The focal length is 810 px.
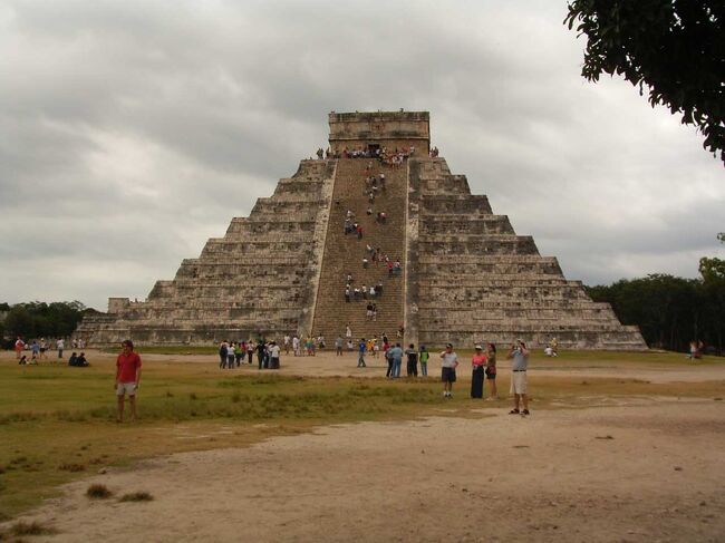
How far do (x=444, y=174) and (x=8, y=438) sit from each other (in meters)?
36.8

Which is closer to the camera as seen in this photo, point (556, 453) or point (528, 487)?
point (528, 487)

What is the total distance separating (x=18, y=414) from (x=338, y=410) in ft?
17.1

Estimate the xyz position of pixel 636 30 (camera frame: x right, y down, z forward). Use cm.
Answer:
(205, -180, 604)

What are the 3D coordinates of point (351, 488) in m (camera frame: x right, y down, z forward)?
(-0.10, 1.96, 7.29)

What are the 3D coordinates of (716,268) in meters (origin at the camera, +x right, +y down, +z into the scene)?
(19.77, -0.19, 45.09)

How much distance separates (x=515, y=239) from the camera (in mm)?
39562

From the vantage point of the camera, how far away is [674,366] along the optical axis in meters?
29.0

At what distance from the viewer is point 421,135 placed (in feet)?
165

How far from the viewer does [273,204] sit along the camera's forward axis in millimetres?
43875

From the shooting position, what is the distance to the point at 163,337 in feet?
120

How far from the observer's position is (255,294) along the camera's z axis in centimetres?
3806

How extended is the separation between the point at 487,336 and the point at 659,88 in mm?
29033

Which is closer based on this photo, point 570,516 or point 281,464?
point 570,516

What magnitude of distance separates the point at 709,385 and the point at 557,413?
27.9 ft

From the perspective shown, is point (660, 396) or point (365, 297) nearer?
point (660, 396)

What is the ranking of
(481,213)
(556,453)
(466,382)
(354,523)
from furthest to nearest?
1. (481,213)
2. (466,382)
3. (556,453)
4. (354,523)

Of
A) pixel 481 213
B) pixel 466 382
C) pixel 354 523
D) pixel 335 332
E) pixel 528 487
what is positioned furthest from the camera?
pixel 481 213

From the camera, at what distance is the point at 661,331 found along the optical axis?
6800 cm

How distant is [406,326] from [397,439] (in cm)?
2379

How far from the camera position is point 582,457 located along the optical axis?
29.9 feet

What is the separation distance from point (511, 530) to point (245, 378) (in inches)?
642

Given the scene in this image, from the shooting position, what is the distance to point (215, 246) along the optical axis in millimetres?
41281
